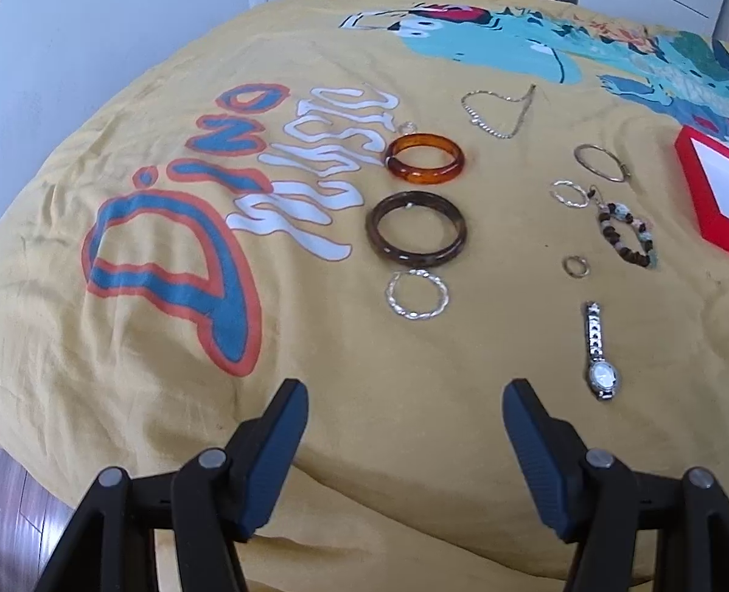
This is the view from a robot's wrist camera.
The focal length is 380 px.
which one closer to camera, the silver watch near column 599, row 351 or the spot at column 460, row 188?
The silver watch near column 599, row 351
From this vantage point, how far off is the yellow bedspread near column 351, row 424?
Approximately 7.8 inches
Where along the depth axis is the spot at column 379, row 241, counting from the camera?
Approximately 10.4 inches
